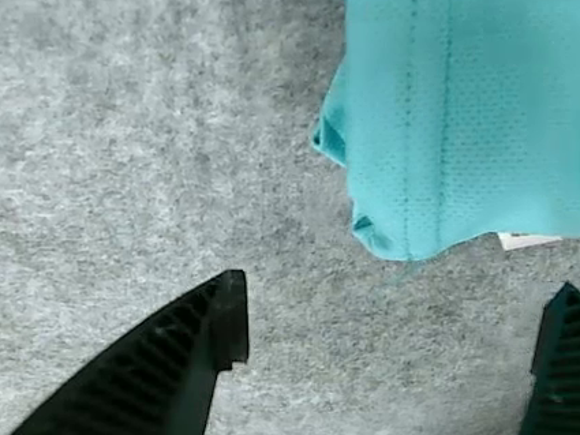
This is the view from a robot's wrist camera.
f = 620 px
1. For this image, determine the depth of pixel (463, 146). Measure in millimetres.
About 119 mm
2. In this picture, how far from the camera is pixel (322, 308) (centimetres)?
About 19.4 cm
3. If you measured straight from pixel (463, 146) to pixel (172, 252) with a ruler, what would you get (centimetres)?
About 8.7 cm
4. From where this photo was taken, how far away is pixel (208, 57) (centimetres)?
About 13.6 cm
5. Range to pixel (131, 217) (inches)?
About 6.4 in
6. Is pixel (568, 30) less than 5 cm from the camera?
No
